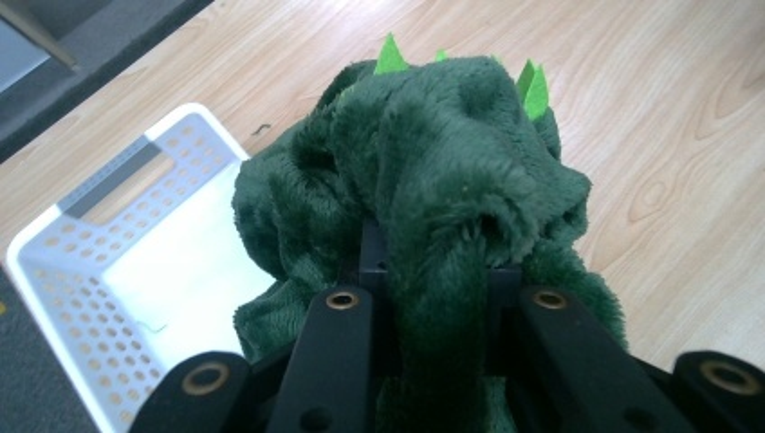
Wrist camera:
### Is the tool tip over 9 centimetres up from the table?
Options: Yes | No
Yes

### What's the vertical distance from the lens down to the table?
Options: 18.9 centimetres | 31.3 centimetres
31.3 centimetres

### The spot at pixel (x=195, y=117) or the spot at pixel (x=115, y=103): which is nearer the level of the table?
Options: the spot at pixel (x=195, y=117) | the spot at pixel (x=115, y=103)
the spot at pixel (x=115, y=103)

